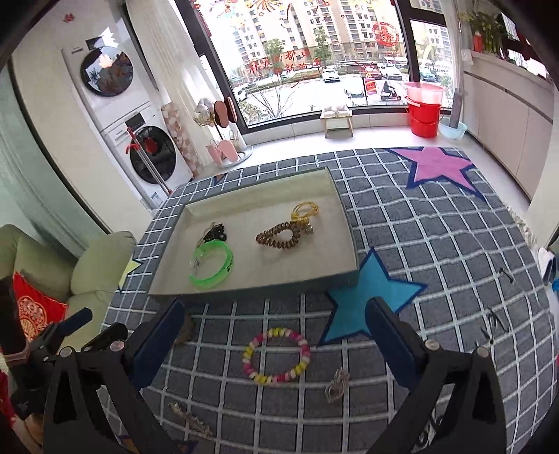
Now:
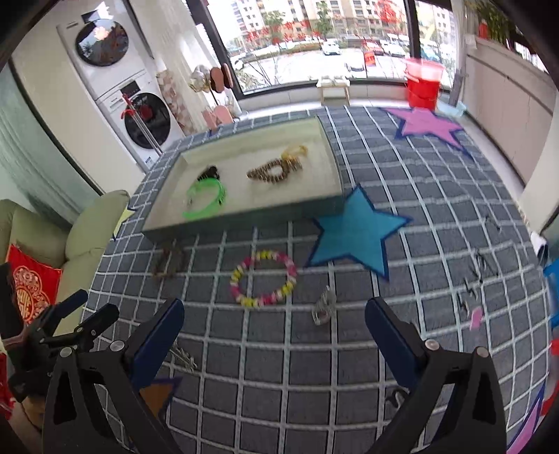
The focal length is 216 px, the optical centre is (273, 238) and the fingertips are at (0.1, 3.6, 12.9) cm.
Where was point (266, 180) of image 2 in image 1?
[275, 246]
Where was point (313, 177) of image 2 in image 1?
[325, 244]
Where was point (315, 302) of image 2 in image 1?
[328, 381]
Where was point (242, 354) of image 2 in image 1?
[256, 426]
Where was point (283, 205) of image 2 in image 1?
[295, 281]
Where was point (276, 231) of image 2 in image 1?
[287, 303]
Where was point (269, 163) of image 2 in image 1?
[279, 226]
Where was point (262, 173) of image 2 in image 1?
[272, 238]
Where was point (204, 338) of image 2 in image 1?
[218, 409]
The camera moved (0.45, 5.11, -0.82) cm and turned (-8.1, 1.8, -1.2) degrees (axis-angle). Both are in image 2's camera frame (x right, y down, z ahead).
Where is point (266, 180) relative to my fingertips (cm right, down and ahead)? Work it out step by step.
Same point in image 1: (275, 246)
Lens distortion: small
Corrected for the turn = (275, 246) rotated by (8.1, -1.8, 1.2) degrees = (268, 215)
Disparity in y = 215 − 180 = 35 px
Pixels from centre = 215 − 238 = -23 px
Depth = (focal length × move down − pixels from centre × move ahead) ÷ disparity = (216 × 5.11 − (-23) × (-0.82)) ÷ 35 = (1103.76 − 18.86) ÷ 35 = 1084.9 ÷ 35 = 31.0 cm
Right of the camera ≈ -1.1 cm
Down from the camera ≈ -8.5 cm
From the fingertips = (right, down, depth) − fingertips = (-1.1, -8.5, 31.0) − (0.1, 3.6, 12.9) = (-1.2, -12.1, 18.1) cm
Between the fingers? no
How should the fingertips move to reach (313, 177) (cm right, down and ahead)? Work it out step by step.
Same point in image 1: (325, 244)
Lens distortion: too large to triangulate
Depth by eye ≈ 28.9 cm
Right of the camera ≈ 5.6 cm
Down from the camera ≈ -8.6 cm
From the fingertips = (right, down, depth) − fingertips = (5.6, -8.6, 28.9) − (0.1, 3.6, 12.9) = (5.5, -12.2, 16.0) cm
Between the fingers? no
